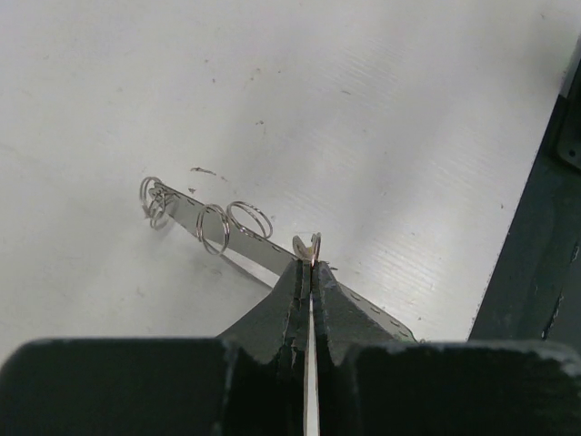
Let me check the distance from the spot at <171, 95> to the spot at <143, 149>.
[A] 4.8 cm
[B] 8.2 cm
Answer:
A
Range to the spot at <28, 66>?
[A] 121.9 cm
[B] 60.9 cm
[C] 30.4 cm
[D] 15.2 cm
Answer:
C
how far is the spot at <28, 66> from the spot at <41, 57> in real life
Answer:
1.1 cm
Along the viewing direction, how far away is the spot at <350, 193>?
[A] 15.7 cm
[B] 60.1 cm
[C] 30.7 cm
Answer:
C
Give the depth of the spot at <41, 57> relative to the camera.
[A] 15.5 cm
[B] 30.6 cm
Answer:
B
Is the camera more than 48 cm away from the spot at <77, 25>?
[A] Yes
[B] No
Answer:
B
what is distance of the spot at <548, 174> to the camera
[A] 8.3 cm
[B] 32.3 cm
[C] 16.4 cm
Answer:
B
